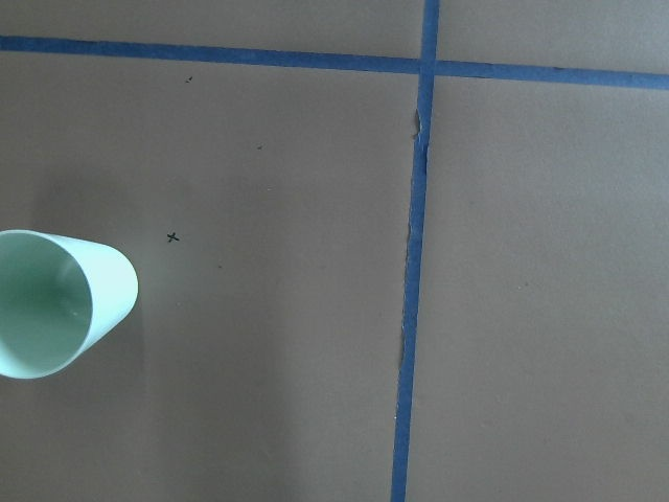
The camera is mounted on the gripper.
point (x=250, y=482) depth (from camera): 0.34 m
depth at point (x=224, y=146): 0.33 m
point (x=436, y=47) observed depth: 0.32 m
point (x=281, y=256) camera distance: 0.33 m
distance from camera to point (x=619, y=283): 0.33 m
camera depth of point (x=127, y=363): 0.33 m
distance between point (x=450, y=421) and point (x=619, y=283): 0.15 m
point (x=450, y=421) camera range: 0.34 m
